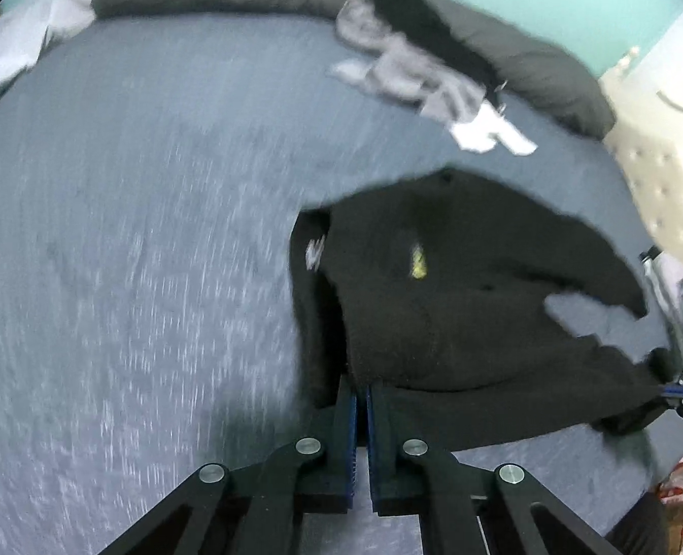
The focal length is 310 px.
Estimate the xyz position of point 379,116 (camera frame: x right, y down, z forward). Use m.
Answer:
(0.057, -0.258, 0.455)

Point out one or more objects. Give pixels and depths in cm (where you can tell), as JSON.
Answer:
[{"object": "bed", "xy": [129, 259], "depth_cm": 23.7}, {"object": "small yellow emblem", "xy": [419, 265], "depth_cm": 27.1}, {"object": "black sweater", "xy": [459, 301]}]

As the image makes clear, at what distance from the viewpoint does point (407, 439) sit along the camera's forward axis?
0.08m

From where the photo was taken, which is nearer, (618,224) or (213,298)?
(213,298)

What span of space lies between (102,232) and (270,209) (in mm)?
176

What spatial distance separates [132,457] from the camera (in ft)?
0.55

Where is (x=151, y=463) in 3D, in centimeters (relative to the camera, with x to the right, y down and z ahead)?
(-14.4, 13.3, 17.1)

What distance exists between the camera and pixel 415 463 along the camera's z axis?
0.211 feet

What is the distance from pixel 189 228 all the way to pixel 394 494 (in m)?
0.28

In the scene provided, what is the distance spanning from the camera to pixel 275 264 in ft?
0.92

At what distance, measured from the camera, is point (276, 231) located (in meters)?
0.30

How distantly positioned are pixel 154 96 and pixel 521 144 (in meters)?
0.76

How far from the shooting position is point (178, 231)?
26.6 centimetres

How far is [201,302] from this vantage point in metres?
0.24

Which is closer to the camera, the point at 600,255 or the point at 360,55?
the point at 600,255

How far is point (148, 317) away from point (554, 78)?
1224mm

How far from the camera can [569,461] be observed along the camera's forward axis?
0.28 metres

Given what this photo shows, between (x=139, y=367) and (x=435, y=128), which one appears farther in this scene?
(x=435, y=128)
